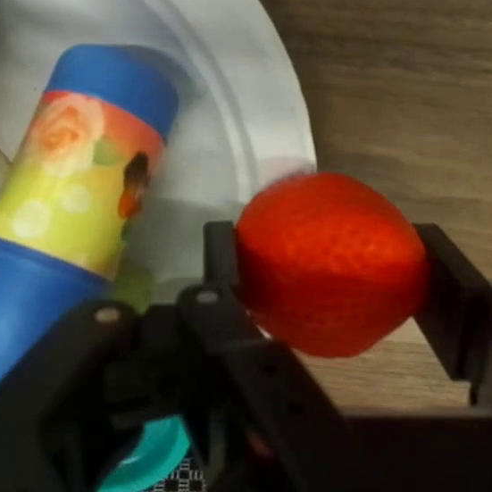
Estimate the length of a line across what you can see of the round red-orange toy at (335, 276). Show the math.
Actual size ≈ 4.5 cm
Edge pixels: (269, 187), (382, 338)
Size in pixels = √((382 − 269)² + (338 − 187)²) = 189 px
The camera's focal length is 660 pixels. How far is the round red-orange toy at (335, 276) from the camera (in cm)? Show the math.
Distance from the camera = focal length × actual size / size in pixels = 660 × 4.5 / 189 = 15.7 cm
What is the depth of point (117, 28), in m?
0.168
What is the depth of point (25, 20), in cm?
16.9
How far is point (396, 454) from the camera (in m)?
0.088
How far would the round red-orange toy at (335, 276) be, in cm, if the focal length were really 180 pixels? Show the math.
Distance from the camera = focal length × actual size / size in pixels = 180 × 4.5 / 189 = 4.3 cm
